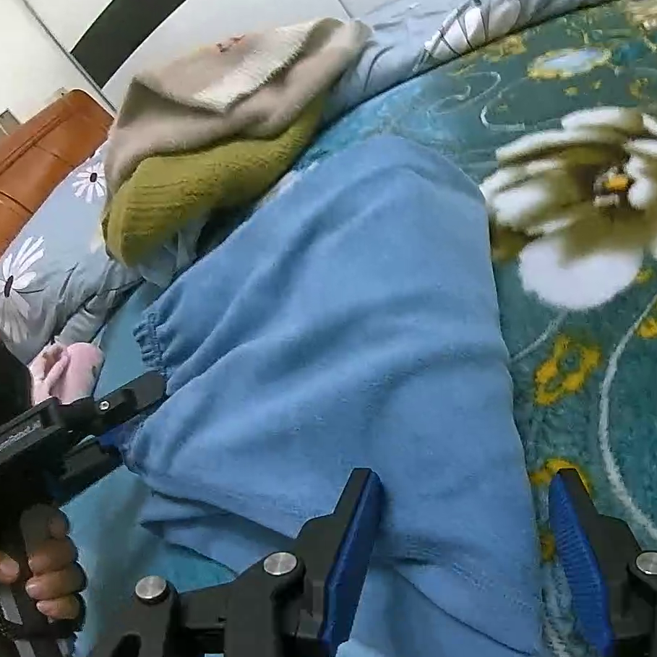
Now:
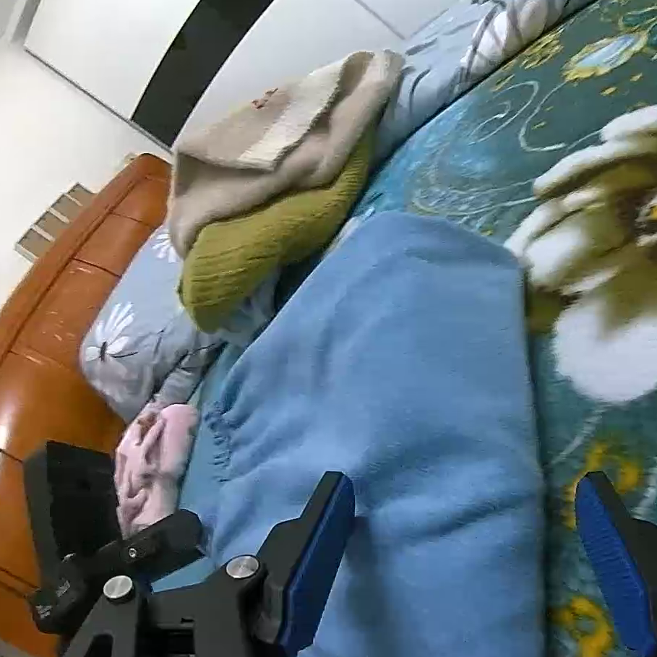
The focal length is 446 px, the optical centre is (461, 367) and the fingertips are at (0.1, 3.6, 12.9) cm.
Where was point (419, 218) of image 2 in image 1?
[418, 148]
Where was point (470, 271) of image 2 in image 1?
[455, 195]
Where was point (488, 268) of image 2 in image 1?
[467, 197]
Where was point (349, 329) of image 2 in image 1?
[339, 223]
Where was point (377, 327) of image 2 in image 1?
[369, 223]
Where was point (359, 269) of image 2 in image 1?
[354, 174]
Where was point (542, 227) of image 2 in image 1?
[506, 184]
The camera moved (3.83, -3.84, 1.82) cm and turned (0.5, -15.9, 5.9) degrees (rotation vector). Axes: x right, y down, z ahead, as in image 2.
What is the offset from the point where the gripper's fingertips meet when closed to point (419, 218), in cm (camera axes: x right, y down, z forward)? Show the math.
Match in image 1: (418, 148)
Lens distortion: significant, but it mostly cancels in the depth
With the camera's turn undone = (418, 148) rotated by (-0.5, 15.9, -5.9) degrees = (520, 151)
Parallax in x = 520 - 419 = 101 px
Pixels from centre = 520 - 461 = 59 px
Depth = (focal length * move right - pixels from centre * move ahead) / parallax = (446 * 3.83 - 59 * 1.82) / 101 = (1708.18 - 107.38) / 101 = 1600.8 / 101 = 15.8 cm
Right of the camera ≈ -1.6 cm
Down from the camera ≈ -5.5 cm
Offset = (right, down, depth) - fingertips = (-1.6, -5.5, 15.8) - (0.1, 3.6, 12.9) = (-1.7, -9.1, 2.9) cm
Would the fingertips close on that exact spot? no
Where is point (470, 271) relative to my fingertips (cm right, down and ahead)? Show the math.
Match in image 1: (455, 195)
Lens distortion: small
With the camera's turn undone = (455, 195) rotated by (-0.5, 15.9, -5.9) degrees = (563, 189)
Parallax in x = 563 - 470 = 93 px
Pixels from centre = 563 - 461 = 102 px
Depth = (focal length * move right - pixels from centre * move ahead) / parallax = (446 * 3.83 - 102 * 1.82) / 93 = (1708.18 - 185.64) / 93 = 1522.54 / 93 = 16.4 cm
Right of the camera = (x - centre x) * depth / focal length = (470 - 461) * 16.4 / 446 = 0.3 cm
Down from the camera = (y - centre y) * depth / focal length = (271 - 367) * 16.4 / 446 = -3.5 cm
Offset = (right, down, depth) - fingertips = (0.3, -3.5, 16.4) - (0.1, 3.6, 12.9) = (0.2, -7.1, 3.5) cm
Would the fingertips close on that exact spot? no
